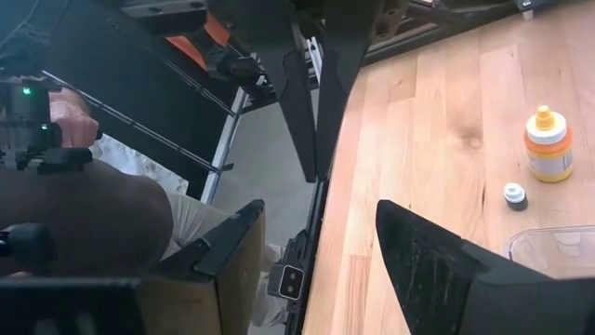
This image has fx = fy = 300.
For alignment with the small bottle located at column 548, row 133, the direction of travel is right.
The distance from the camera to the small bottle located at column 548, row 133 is 262 mm.
